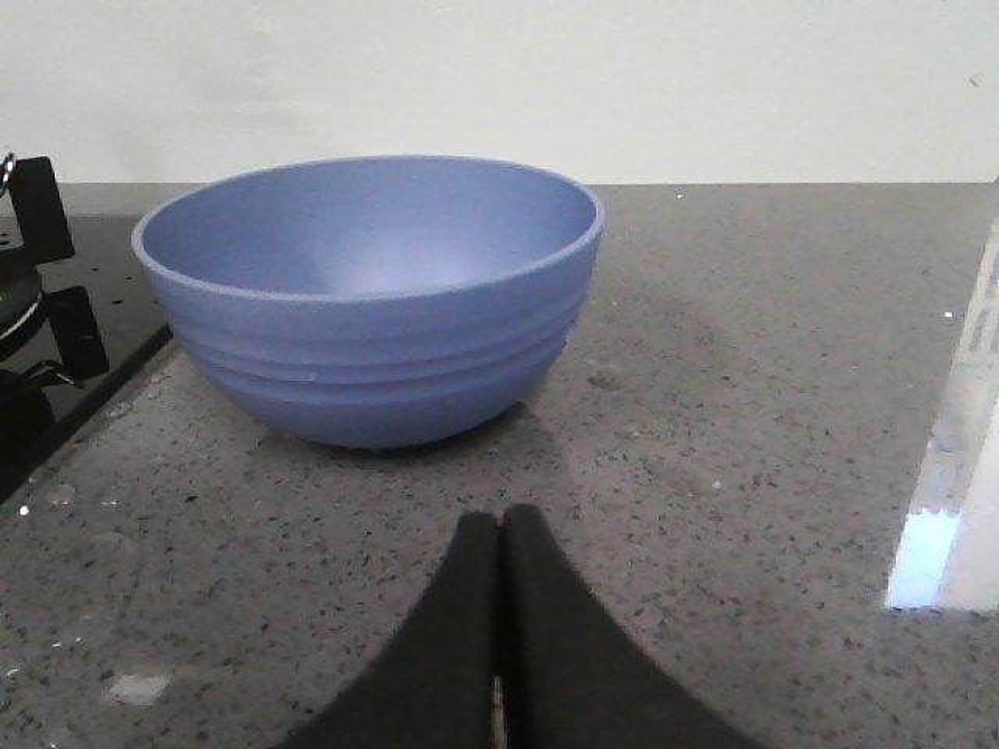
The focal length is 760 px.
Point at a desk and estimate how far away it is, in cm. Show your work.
Position in the image: (750, 453)
Endpoints: (63, 467), (917, 467)
Size in pixels = 917 - 63 = 854 px
True size ≈ 27.8 cm
Depth = focal length * true size / size in pixels = 760 * 27.8 / 854 = 24.7 cm
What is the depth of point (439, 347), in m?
0.209
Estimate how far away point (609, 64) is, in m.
0.518
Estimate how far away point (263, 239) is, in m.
0.303
